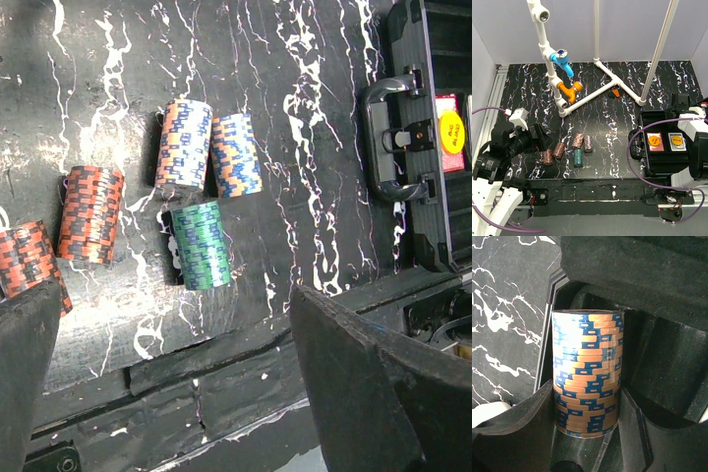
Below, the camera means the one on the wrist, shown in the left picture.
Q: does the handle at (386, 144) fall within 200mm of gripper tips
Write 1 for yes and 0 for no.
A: 0
